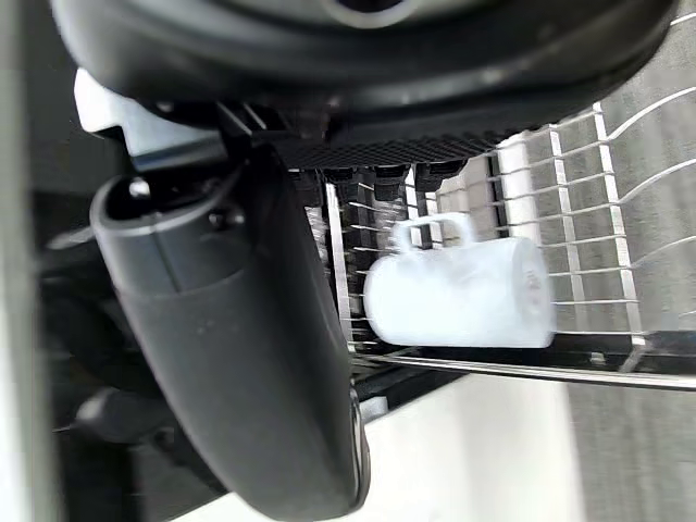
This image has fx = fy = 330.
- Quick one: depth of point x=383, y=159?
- The depth is 8 centimetres.
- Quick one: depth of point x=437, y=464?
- The depth is 33 centimetres.
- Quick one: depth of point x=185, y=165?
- The depth is 5 centimetres.
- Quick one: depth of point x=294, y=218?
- The depth is 6 centimetres.
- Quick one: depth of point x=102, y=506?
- The depth is 16 centimetres.
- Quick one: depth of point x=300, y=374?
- The depth is 6 centimetres.
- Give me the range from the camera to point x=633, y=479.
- Depth: 54 centimetres.
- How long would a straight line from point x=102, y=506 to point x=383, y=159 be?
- That's roughly 21 centimetres.
